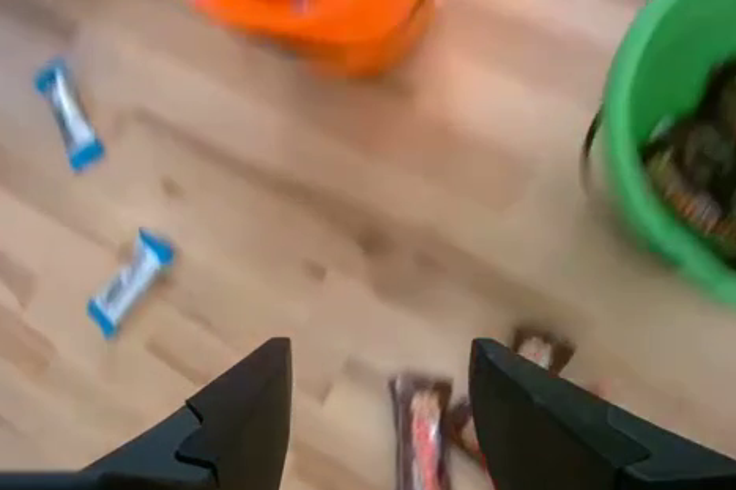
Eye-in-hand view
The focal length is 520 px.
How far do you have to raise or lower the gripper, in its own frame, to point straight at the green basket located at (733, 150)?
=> 2.5 cm up.
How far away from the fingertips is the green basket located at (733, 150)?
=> Approximately 27.4 cm.
